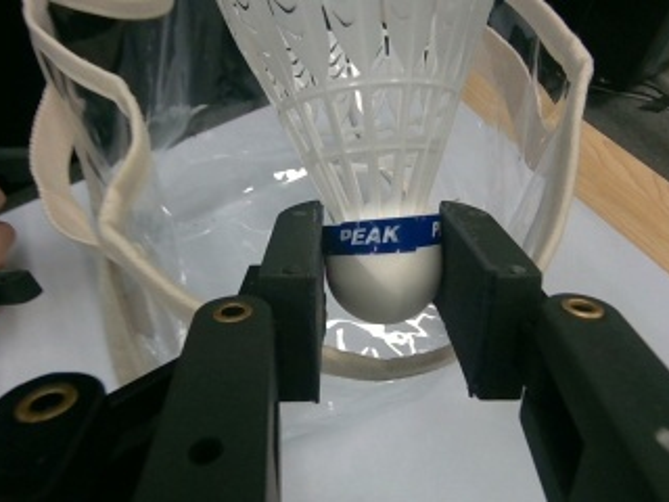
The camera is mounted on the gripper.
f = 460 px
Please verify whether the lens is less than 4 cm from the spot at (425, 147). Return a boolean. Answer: False
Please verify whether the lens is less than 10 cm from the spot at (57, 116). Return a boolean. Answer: False
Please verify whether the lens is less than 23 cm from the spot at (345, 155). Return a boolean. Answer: True
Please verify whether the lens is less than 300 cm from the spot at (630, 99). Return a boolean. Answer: True
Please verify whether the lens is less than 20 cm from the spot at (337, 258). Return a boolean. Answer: True
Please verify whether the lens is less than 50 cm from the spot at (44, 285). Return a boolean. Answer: True
